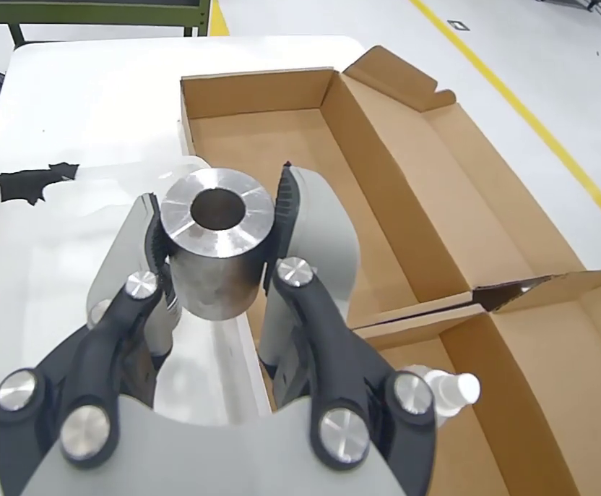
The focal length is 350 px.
* **the surface at (38, 264) depth:** 30.0cm
* **the surface at (392, 436) observed depth:** 7.2cm
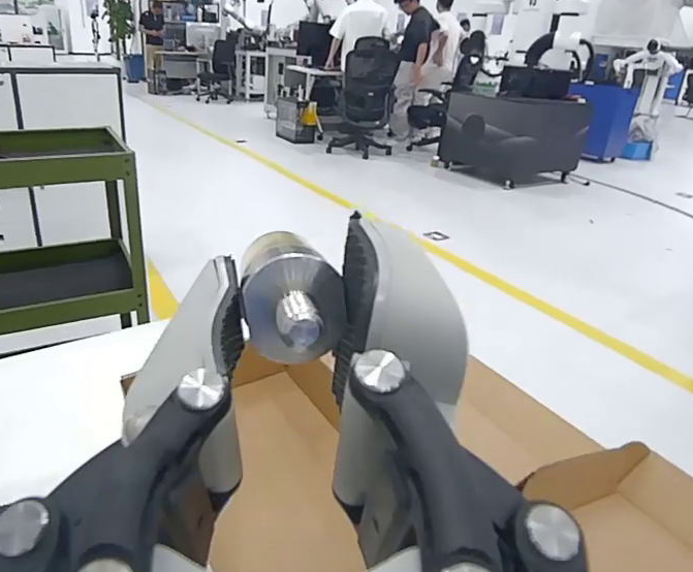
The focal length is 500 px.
* **the surface at (367, 181) depth:** 331.4cm
* **the surface at (400, 165) observed depth:** 373.3cm
